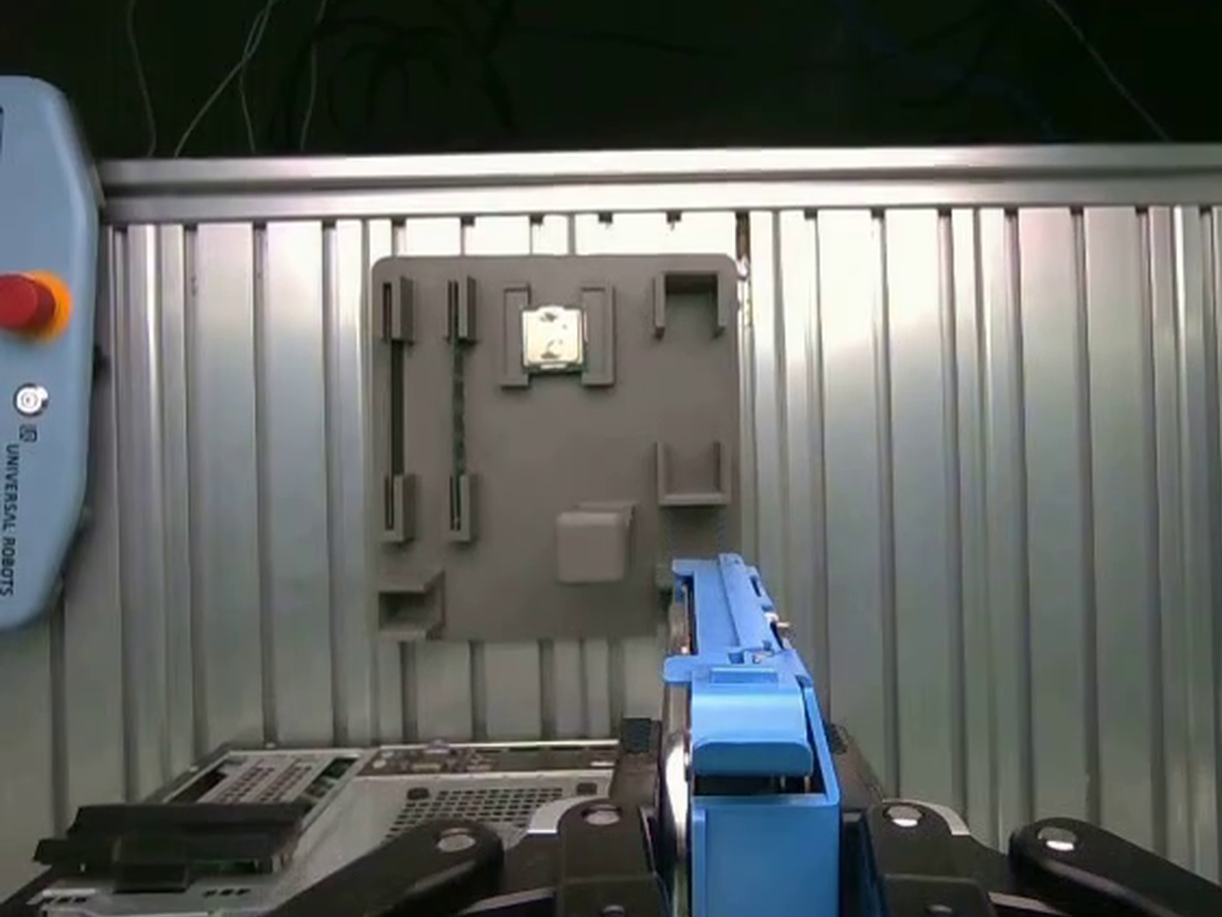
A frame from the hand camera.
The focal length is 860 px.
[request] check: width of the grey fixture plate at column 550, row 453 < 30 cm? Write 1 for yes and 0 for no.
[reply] 1
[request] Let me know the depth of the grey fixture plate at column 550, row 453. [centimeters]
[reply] Roughly 48.2 cm.
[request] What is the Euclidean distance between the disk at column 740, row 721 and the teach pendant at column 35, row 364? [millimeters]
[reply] That's roughly 487 mm.
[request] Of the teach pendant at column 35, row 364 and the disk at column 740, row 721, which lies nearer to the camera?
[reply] The disk is the nearer one.
